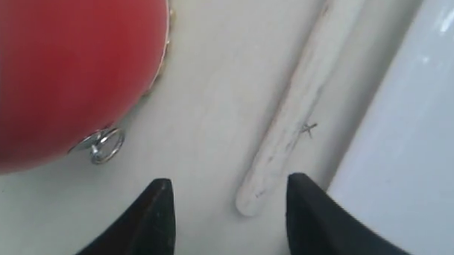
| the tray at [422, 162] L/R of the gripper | right |
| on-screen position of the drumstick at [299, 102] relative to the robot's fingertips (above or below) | above |
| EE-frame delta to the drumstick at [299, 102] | right: 32 millimeters, up: 18 millimeters and forward: 50 millimeters |
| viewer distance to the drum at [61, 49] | 109 millimeters |
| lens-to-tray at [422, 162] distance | 146 millimeters |
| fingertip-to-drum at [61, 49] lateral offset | left: 49 millimeters |
